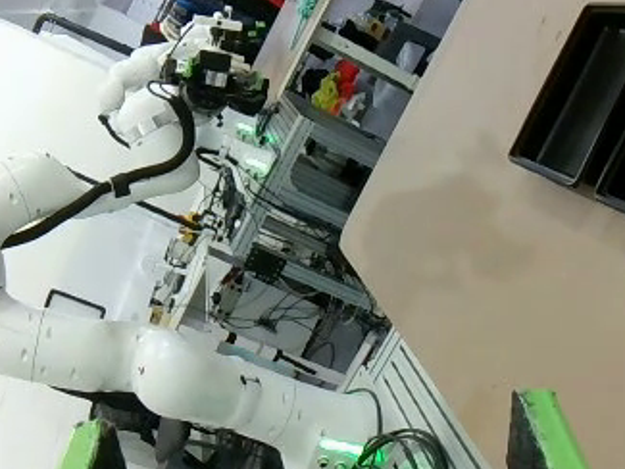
Seen from the camera, of the spot at (222, 270) and the spot at (287, 391) the further one is the spot at (222, 270).
Straight-line distance, the spot at (291, 60) to the spot at (370, 410): one hundred seventy-three centimetres.
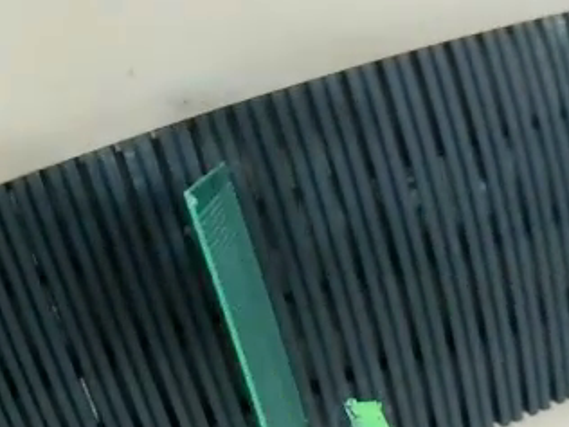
Straight-line distance, the spot at (550, 348) to the spot at (144, 8): twenty-four centimetres.
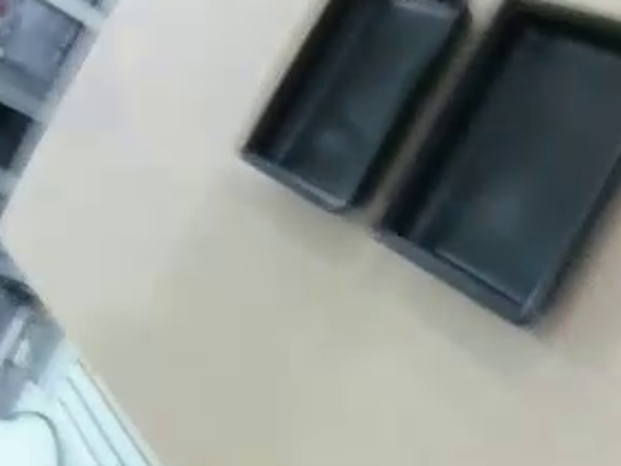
Straight-line distance, the spot at (403, 294) to the spot at (460, 25): nineteen centimetres.
